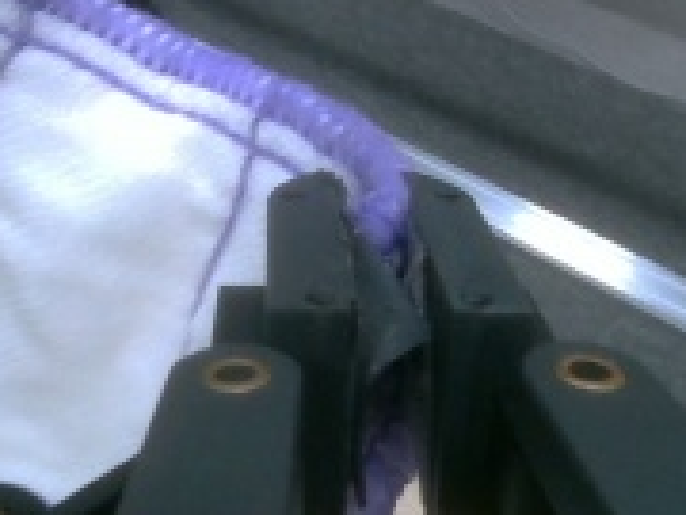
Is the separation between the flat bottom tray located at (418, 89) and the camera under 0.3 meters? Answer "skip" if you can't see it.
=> skip
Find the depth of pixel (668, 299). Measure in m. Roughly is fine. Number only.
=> 1.2
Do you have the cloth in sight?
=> yep
